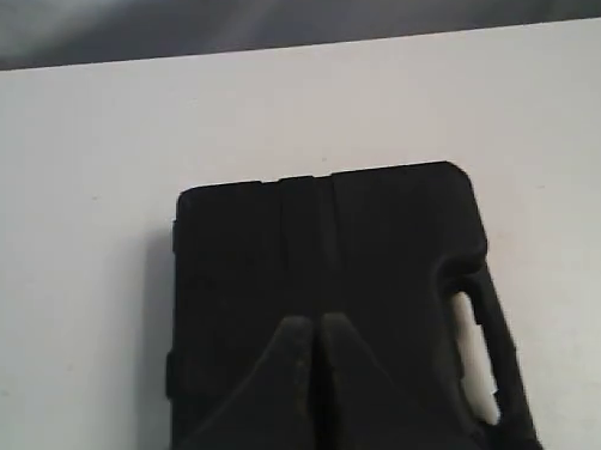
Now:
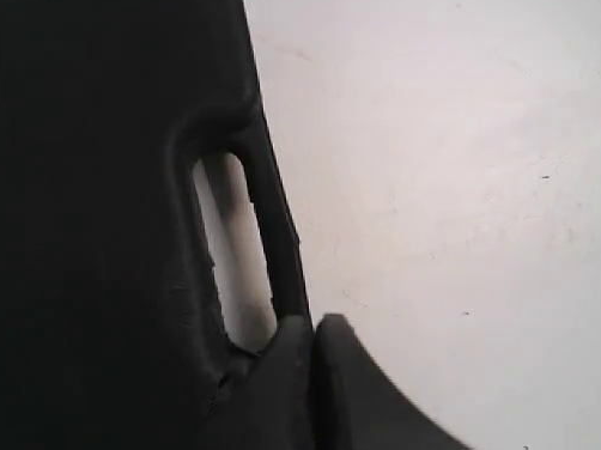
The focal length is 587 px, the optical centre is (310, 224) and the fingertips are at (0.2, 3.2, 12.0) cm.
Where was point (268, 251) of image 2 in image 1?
[493, 356]
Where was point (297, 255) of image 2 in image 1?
[515, 359]
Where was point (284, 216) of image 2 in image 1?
[505, 329]
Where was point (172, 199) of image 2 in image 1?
[436, 307]
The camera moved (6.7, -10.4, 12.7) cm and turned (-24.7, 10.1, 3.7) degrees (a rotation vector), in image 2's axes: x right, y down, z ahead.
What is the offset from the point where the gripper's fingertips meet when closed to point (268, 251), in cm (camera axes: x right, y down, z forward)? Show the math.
Match in image 1: (493, 356)
Lens distortion: small
With the camera's turn undone = (493, 356) rotated by (24.7, -10.1, -3.7) degrees = (383, 90)
Shift in y = 90 - 251 = -161 px
Pixels from centre = 90 - 224 = -134 px
Depth = (focal length * move down - pixels from centre * move ahead) / shift = (587 * (-10.4) - (-134) * 12.7) / (-161) = (-6104.8 - (-1701.8)) / (-161) = -4403 / (-161) = 27.3 cm
Right of the camera = (x - centre x) * depth / focal length = (268 - 310) * 27.3 / 587 = -2.0 cm
Down from the camera = (y - centre y) * depth / focal length = (251 - 224) * 27.3 / 587 = 1.3 cm
Offset = (right, down, depth) - fingertips = (-2.0, 1.3, 27.3) - (0.2, 3.2, 12.0) = (-2.2, -1.9, 15.3) cm
Would closing now pinch that exact spot? no
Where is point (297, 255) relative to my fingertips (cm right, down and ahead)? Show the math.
Match in image 1: (515, 359)
Lens distortion: small
With the camera's turn undone = (515, 359) rotated by (24.7, -10.1, -3.7) degrees = (403, 91)
Shift in y = 91 - 255 = -164 px
Pixels from centre = 91 - 224 = -133 px
Depth = (focal length * move down - pixels from centre * move ahead) / shift = (587 * (-10.4) - (-133) * 12.7) / (-164) = (-6104.8 - (-1689.1)) / (-164) = -4415.7 / (-164) = 26.9 cm
Right of the camera = (x - centre x) * depth / focal length = (297 - 310) * 26.9 / 587 = -0.6 cm
Down from the camera = (y - centre y) * depth / focal length = (255 - 224) * 26.9 / 587 = 1.4 cm
Offset = (right, down, depth) - fingertips = (-0.6, 1.4, 26.9) - (0.2, 3.2, 12.0) = (-0.8, -1.8, 14.9) cm
Would closing now pinch that exact spot? no
